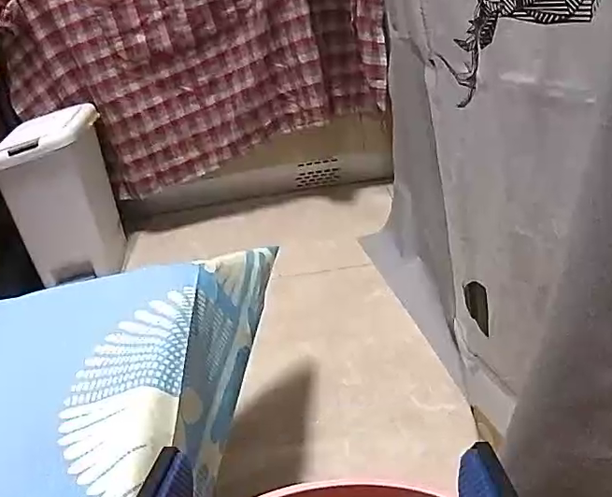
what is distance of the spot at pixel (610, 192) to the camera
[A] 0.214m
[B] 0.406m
[A]
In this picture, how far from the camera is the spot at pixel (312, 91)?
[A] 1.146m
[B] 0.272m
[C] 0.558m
[A]
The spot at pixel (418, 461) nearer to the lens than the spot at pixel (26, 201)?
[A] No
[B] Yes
[B]
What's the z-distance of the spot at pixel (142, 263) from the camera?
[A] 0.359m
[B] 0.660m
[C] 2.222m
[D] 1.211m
[D]
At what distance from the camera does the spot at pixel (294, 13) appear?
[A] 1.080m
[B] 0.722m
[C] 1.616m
[A]
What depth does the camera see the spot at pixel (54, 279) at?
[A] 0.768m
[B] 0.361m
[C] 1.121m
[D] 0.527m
[C]
